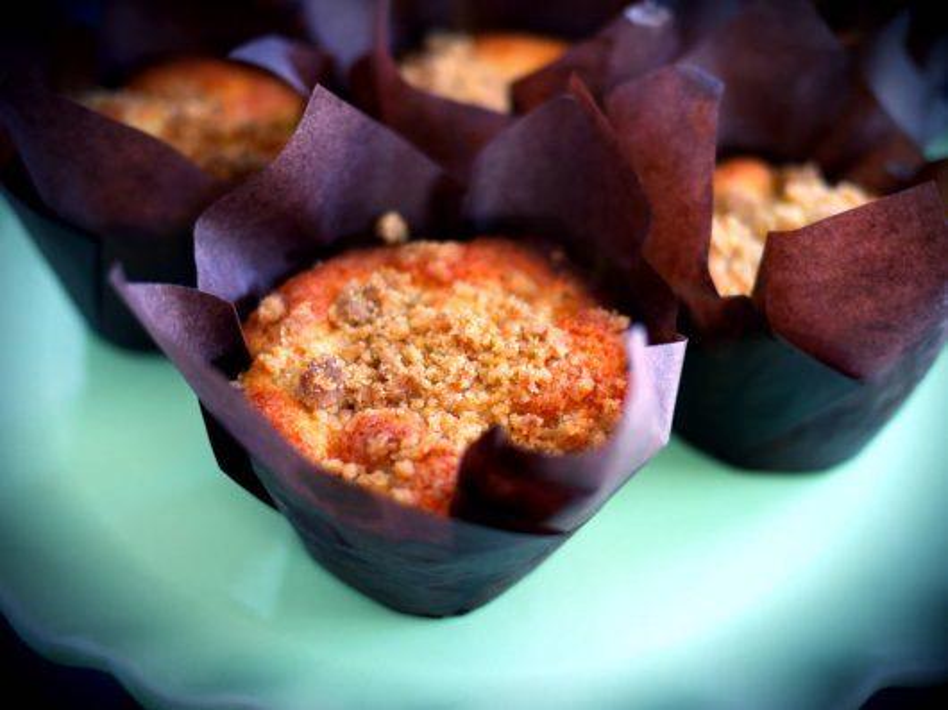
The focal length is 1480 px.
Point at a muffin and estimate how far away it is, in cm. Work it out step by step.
Pixel: (433, 362)
Edge pixels: (240, 376), (623, 351)
Size in pixels = sqrt((623 - 240)^2 + (376 - 351)^2) = 384 px
Actual size ≈ 6.8 cm
Depth = focal length * actual size / size in pixels = 1480 * 6.8 / 384 = 26.2 cm
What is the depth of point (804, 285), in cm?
26.8
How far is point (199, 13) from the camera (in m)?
0.336
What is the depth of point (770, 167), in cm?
32.1
